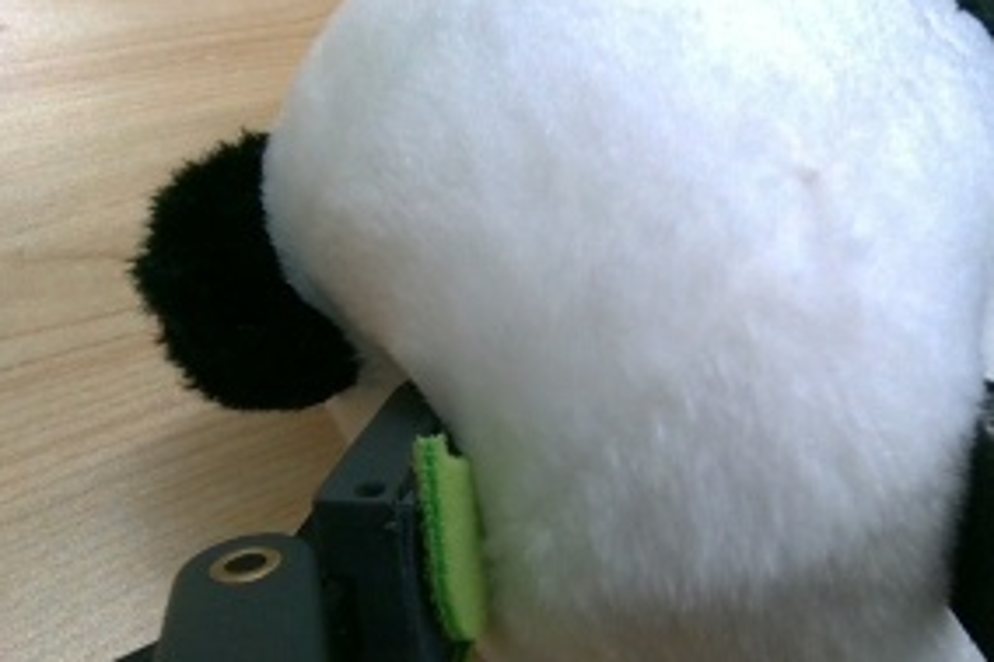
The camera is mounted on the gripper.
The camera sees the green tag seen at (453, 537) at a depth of 7.6 cm.
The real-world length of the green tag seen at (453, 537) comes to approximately 2.1 cm.
